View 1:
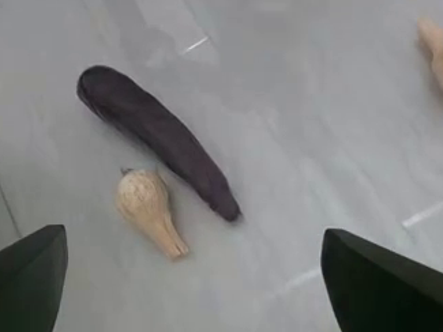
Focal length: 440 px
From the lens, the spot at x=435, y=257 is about 26.9 centimetres away.
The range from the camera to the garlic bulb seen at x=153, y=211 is 28.6 centimetres.
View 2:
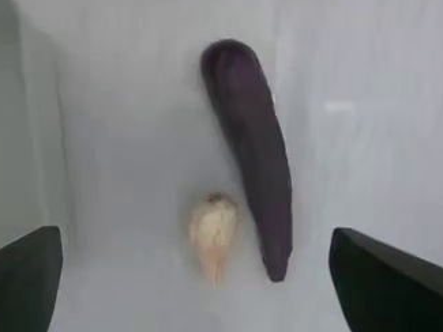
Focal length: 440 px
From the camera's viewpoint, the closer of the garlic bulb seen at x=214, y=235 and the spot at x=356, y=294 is the spot at x=356, y=294.
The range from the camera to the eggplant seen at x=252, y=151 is 28.4 centimetres.
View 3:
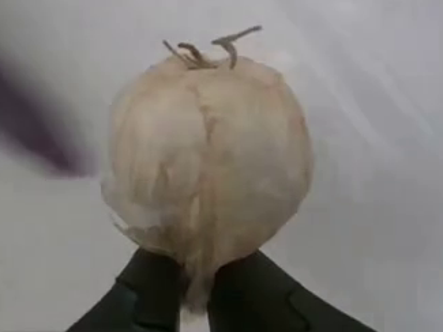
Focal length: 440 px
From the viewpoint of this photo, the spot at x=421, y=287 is 17.9 centimetres away.
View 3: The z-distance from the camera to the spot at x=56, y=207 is 19.8 centimetres.
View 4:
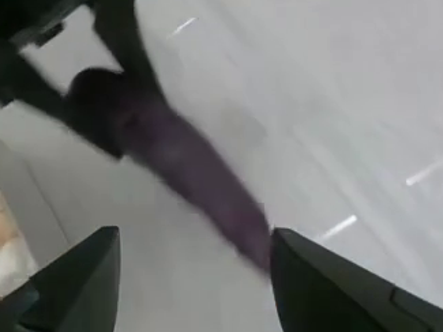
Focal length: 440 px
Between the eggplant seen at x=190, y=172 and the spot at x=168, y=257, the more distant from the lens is the spot at x=168, y=257.
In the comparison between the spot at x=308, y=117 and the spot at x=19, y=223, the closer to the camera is the spot at x=19, y=223.
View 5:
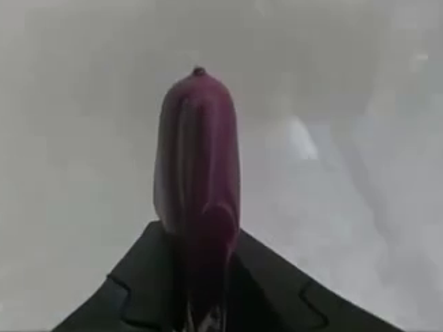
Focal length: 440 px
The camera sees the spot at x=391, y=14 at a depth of 12.9 centimetres.
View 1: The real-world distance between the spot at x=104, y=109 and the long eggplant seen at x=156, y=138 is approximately 4.9 centimetres.
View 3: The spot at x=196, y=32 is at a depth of 18.5 centimetres.
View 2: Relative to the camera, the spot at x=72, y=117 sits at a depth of 30.4 centimetres.
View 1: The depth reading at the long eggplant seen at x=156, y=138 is 30.5 centimetres.
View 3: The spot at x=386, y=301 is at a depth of 18.1 centimetres.
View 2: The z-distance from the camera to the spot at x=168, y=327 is 32.4 centimetres.
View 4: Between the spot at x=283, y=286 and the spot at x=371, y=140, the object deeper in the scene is the spot at x=371, y=140.
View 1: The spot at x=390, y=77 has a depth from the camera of 31.9 centimetres.
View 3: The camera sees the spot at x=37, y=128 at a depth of 18.1 centimetres.
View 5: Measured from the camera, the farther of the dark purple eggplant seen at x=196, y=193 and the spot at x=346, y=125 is the spot at x=346, y=125.
